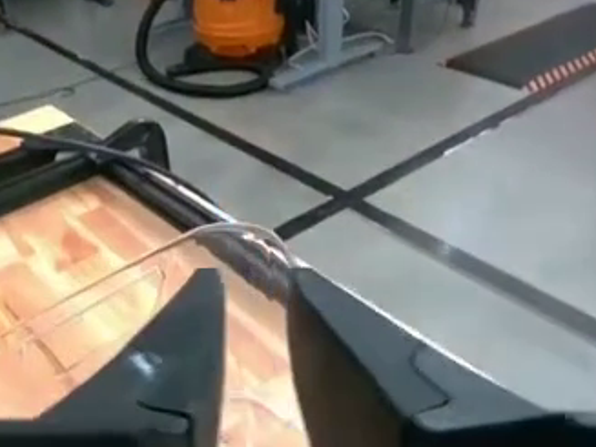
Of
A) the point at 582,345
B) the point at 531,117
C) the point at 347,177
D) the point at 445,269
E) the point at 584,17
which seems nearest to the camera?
the point at 582,345

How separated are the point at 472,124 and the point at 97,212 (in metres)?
2.407

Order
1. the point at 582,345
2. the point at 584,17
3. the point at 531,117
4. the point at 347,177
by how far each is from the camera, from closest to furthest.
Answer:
the point at 582,345 → the point at 347,177 → the point at 531,117 → the point at 584,17

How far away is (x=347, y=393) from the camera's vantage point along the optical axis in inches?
3.09

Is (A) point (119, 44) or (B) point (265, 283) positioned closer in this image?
(B) point (265, 283)

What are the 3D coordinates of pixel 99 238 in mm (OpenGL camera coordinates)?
(-158, -12, -456)

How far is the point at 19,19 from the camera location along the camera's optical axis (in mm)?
3955

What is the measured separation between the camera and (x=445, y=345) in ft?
5.318

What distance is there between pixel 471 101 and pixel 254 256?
266.7cm

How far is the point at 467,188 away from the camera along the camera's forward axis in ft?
7.383

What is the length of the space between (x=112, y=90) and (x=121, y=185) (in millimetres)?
2630

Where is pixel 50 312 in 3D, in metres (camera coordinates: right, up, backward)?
(-0.169, -0.061, -0.387)

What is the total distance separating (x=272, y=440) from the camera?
31.5 cm

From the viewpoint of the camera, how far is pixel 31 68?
316.6cm

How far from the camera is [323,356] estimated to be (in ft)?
0.283

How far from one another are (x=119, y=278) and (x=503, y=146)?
233.0cm

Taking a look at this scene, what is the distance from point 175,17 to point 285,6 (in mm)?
955

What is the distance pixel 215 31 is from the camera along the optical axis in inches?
118.10

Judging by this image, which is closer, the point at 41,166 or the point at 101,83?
the point at 41,166

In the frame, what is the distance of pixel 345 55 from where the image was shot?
128.06 inches

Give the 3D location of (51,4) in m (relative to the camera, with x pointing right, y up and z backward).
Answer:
(-1.874, 1.669, -4.242)

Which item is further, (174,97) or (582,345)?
(174,97)

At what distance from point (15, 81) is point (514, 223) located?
253.9 centimetres
